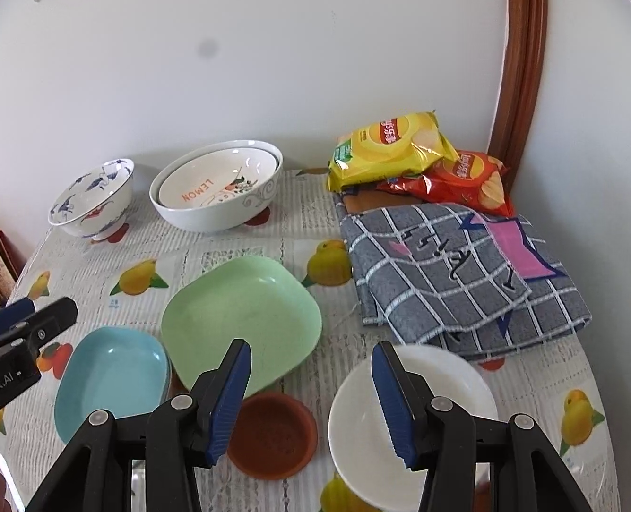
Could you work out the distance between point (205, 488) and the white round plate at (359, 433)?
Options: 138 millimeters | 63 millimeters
138 millimeters
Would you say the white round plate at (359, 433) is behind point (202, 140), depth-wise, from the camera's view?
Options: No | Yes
No
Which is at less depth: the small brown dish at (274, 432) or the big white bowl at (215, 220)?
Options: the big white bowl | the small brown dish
the small brown dish
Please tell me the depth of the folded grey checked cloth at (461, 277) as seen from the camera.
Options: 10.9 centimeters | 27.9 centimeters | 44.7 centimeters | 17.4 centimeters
27.9 centimeters
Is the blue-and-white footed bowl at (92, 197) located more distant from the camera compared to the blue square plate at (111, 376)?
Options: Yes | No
Yes
